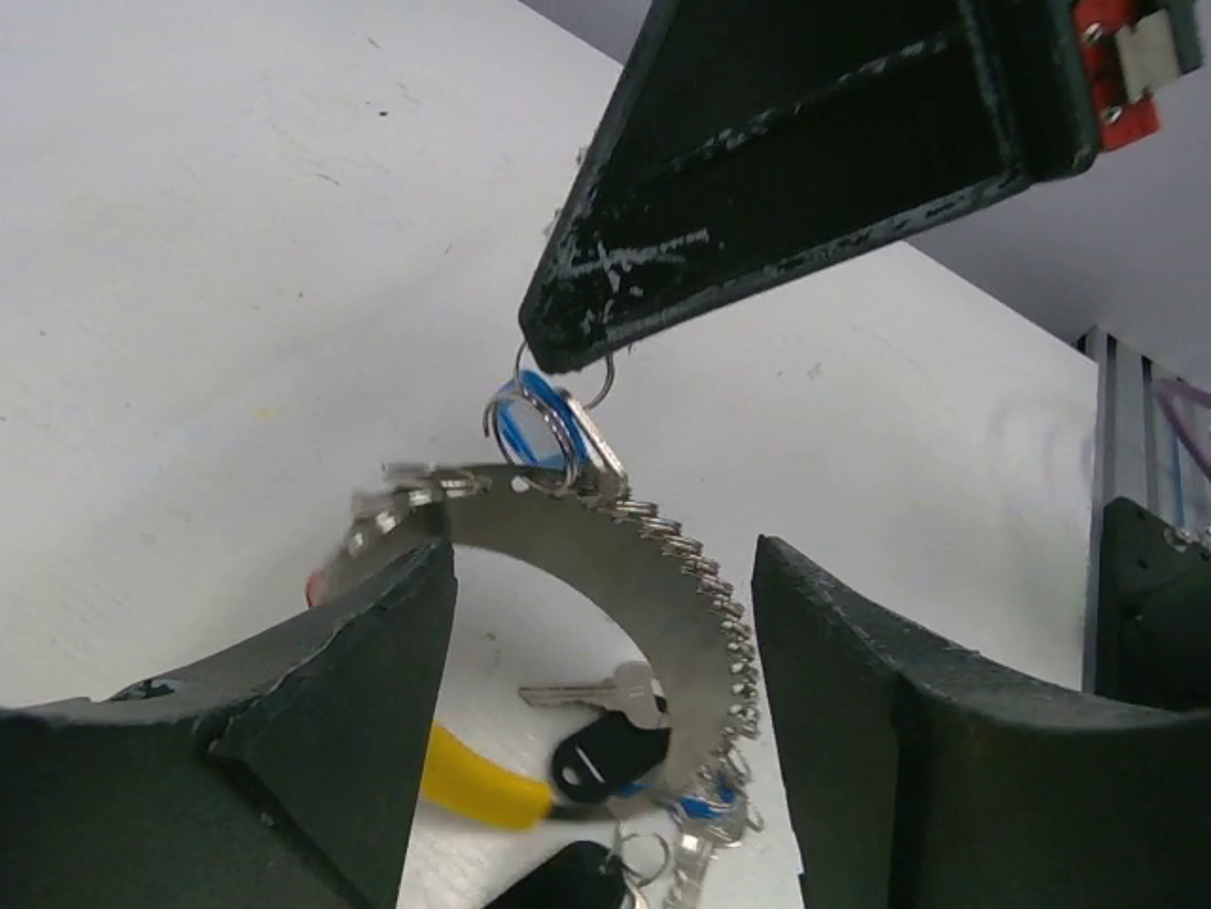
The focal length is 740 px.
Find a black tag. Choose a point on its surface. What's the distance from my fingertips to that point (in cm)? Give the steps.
Where the fingertips would meet: pixel (606, 552), depth ≈ 14.9 cm
Black tag: pixel (608, 756), depth ≈ 22.6 cm
Ahead = object depth − fingertip depth = 22.6 − 14.9 = 7.7 cm
Right of the fingertips ≈ 0.1 cm
Down from the fingertips ≈ 7.2 cm
Distance = √(ahead² + right² + down²) = √(7.7² + 0.1² + 7.2²) = 10.5 cm
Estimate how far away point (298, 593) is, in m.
0.23
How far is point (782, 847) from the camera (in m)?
0.23
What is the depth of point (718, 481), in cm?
31.7
